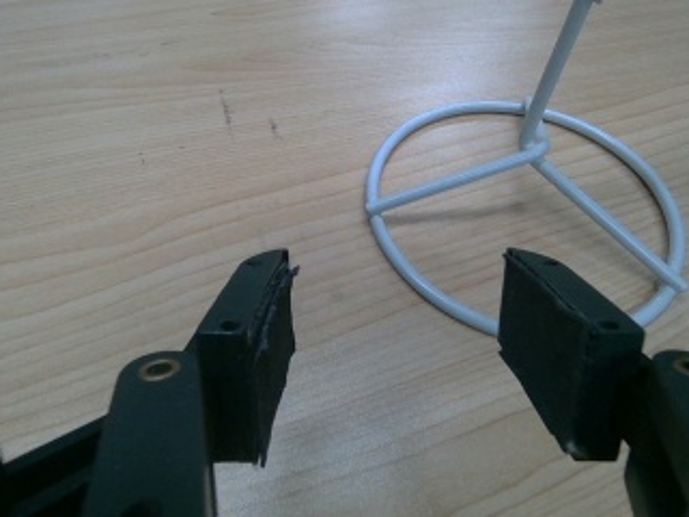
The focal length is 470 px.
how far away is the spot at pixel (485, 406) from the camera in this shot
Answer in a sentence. The estimated depth of the spot at pixel (485, 406) from the camera is 15.4 centimetres.
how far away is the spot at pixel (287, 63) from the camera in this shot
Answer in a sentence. The estimated depth of the spot at pixel (287, 63) from the camera is 26.4 centimetres.
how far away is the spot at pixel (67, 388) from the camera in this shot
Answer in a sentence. The estimated depth of the spot at pixel (67, 388) from the camera is 15.4 centimetres.
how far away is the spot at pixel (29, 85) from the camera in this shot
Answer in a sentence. The estimated depth of the spot at pixel (29, 85) from the camera is 24.7 centimetres.
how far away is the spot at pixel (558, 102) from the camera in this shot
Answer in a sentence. The estimated depth of the spot at pixel (558, 102) from the camera is 25.2 centimetres.
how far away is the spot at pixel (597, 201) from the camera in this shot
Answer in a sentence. The estimated depth of the spot at pixel (597, 201) from the camera is 20.9 centimetres.
